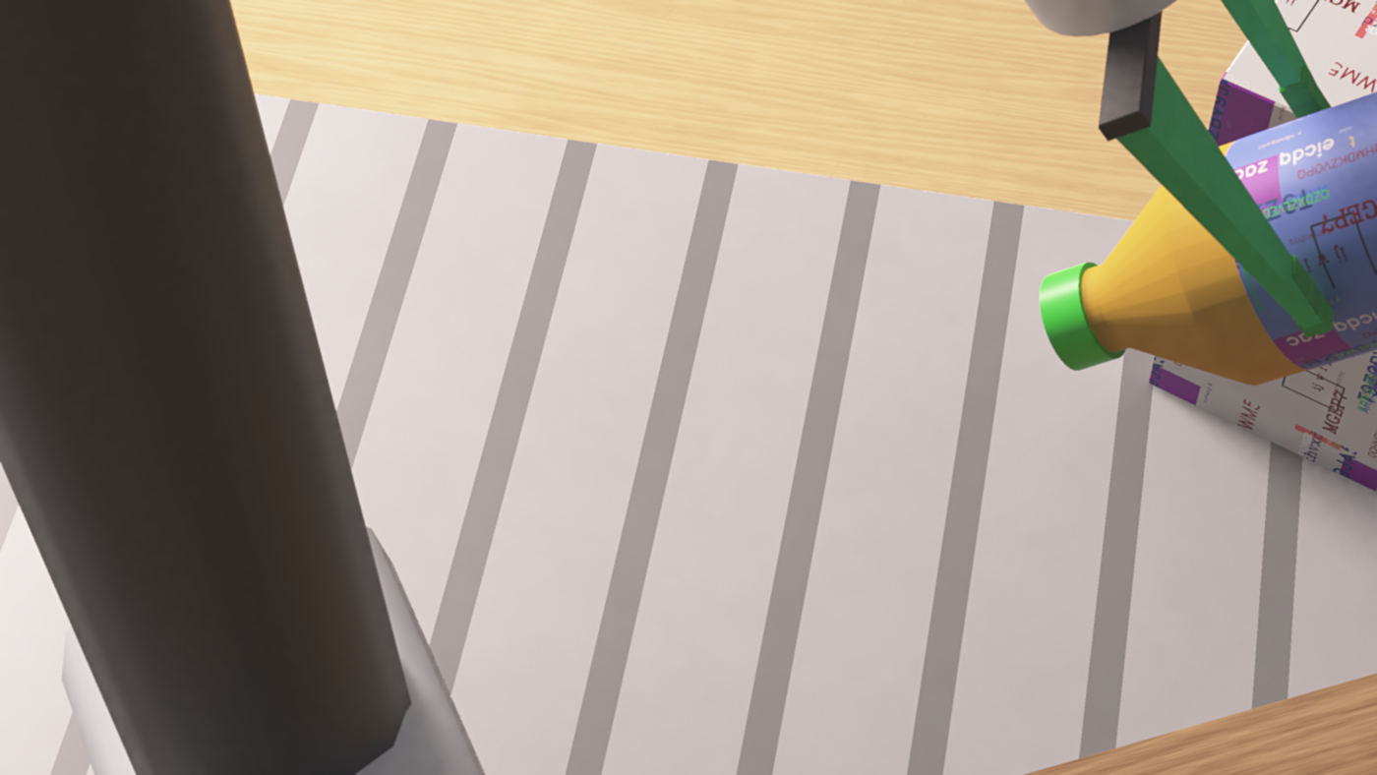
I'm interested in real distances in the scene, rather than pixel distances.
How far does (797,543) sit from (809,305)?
0.353 ft

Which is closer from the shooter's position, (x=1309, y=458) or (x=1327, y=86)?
(x=1327, y=86)

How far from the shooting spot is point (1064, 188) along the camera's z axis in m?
1.94

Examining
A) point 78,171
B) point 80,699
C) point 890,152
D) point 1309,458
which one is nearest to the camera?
point 78,171

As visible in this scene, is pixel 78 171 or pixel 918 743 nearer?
pixel 78 171

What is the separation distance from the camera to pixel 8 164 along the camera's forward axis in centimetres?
54.0

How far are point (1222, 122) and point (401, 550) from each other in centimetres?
31.7

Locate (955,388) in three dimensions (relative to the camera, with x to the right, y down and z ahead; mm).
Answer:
(98, 1, 1062)

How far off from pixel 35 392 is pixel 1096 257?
1.899 feet

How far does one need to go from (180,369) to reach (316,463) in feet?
0.22

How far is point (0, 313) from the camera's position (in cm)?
58.1

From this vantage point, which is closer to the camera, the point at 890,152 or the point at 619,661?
the point at 619,661

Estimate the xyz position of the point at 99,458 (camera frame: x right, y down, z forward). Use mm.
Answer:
(-126, 15, 619)

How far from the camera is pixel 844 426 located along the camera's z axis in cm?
105.1

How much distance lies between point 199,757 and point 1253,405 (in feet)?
1.51

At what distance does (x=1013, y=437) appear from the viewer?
3.443 feet

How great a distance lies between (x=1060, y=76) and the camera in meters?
2.01

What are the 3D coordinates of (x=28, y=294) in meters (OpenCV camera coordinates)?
(-0.130, -0.018, 0.572)

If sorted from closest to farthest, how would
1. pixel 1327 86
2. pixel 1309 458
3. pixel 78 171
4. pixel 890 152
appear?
pixel 78 171 < pixel 1327 86 < pixel 1309 458 < pixel 890 152

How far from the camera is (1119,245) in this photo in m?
0.84

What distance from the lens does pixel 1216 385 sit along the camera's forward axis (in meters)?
1.04

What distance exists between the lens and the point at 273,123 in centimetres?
113.5

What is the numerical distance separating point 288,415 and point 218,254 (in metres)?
0.06
